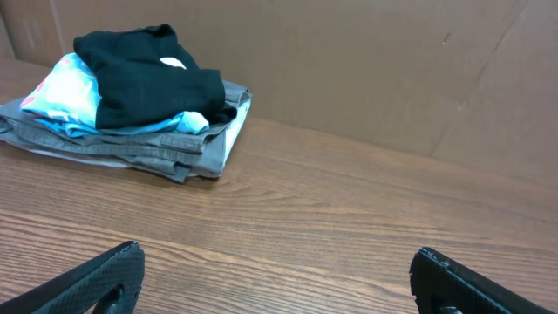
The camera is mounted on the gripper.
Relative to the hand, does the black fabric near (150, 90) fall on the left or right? left
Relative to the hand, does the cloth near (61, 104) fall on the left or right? left
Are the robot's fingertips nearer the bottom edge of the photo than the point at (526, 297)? No.
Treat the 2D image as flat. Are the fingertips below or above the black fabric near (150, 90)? In the 2D image, the fingertips are below the black fabric near (150, 90).
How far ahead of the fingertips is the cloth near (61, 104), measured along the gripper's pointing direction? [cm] Something like 23.0 cm.
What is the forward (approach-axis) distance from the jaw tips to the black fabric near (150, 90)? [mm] Approx. 247 mm.
